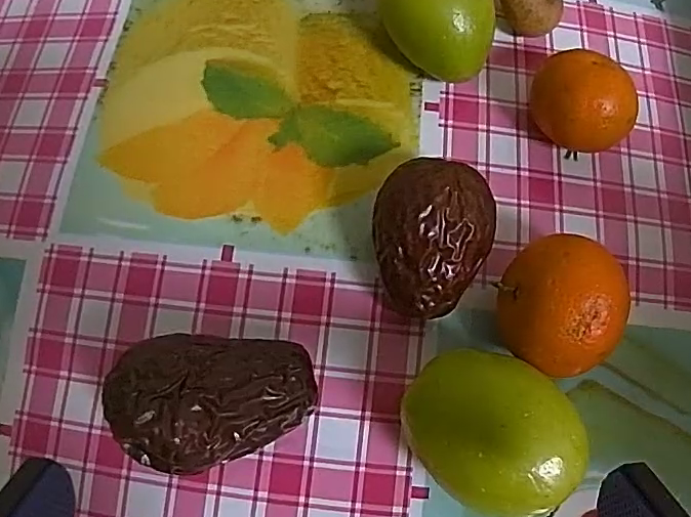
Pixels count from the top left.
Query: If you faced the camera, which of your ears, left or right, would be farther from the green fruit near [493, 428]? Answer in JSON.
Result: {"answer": "right"}
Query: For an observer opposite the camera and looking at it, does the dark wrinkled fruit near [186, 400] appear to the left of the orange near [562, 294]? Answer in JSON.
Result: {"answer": "no"}
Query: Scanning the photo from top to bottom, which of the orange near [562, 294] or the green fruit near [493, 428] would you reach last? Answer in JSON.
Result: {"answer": "the green fruit"}
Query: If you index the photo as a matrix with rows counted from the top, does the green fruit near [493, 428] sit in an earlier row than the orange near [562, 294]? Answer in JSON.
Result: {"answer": "no"}
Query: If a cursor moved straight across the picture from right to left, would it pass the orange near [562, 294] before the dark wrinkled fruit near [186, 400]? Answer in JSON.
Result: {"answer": "yes"}
